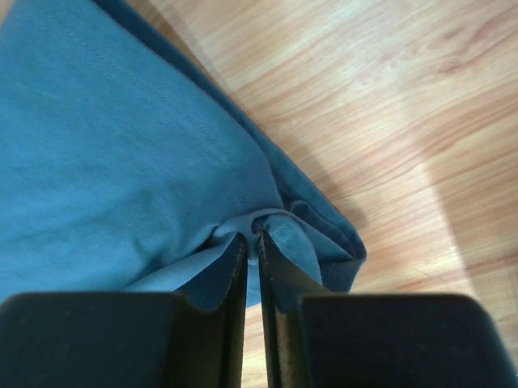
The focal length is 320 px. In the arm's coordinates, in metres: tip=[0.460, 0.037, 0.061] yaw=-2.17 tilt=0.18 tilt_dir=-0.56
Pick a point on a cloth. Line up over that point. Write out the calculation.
Cloth: at (135, 170)
Going straight down, the gripper lands at: (253, 209)
Offset right in the image ≈ -0.062 m
Offset up in the image ≈ 0.015 m
Image right, in the arm's axes = (cos(yaw), sin(yaw)) = (cos(-2.17), sin(-2.17)) = (-0.564, -0.826)
Image up, in the arm's axes = (-sin(yaw), cos(yaw)) = (0.826, -0.564)
Move = offset right * image right + offset up * image up = -0.062 * (-0.564, -0.826) + 0.015 * (0.826, -0.564) = (0.047, 0.043) m
New position = tip + move = (0.460, 0.037) + (0.047, 0.043) = (0.507, 0.080) m
Distance to move = sqrt(0.047^2 + 0.043^2) = 0.064 m
Lined up before the move (within 0.02 m)? 0.064 >= 0.02, so no
